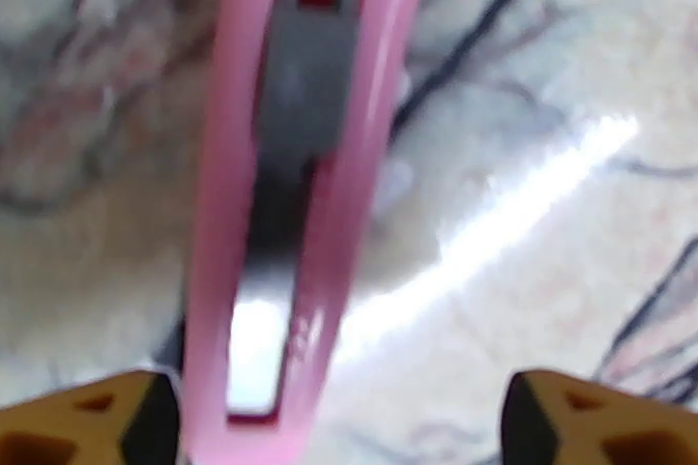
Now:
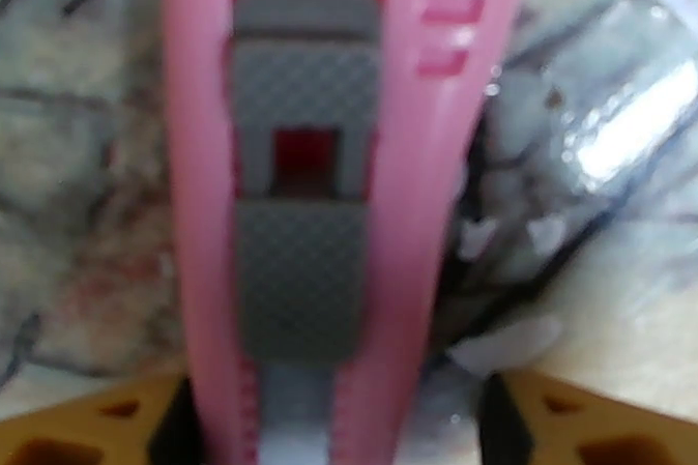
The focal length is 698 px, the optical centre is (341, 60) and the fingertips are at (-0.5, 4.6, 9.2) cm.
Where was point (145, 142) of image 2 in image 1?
out of view
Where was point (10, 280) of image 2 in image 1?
out of view
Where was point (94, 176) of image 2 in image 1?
[65, 18]
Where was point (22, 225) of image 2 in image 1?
out of view
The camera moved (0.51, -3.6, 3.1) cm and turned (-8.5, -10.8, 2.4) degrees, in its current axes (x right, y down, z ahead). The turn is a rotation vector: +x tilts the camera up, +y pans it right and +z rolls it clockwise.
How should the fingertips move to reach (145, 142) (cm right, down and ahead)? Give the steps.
In image 1: out of view, so can't triangulate
Depth ≈ 7.9 cm
Right of the camera = (x - centre x) * depth / focal length = (145 - 341) * 7.9 / 698 = -2.2 cm
Down from the camera = (y - centre y) * depth / focal length = (142 - 60) * 7.9 / 698 = 0.9 cm
From the fingertips = (right, down, depth) - fingertips = (-2.2, 0.9, 7.9) - (-0.5, 4.6, 9.2) = (-1.7, -3.7, -1.3) cm
Would the fingertips close on that exact spot? no
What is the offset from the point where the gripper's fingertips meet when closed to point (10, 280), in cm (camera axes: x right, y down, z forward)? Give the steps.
In image 1: out of view, so can't triangulate
Depth ≈ 8.5 cm
Right of the camera ≈ -4.6 cm
Down from the camera ≈ 3.1 cm
From the fingertips = (right, down, depth) - fingertips = (-4.6, 3.1, 8.5) - (-0.5, 4.6, 9.2) = (-4.1, -1.5, -0.7) cm
Would the fingertips close on that exact spot? maybe
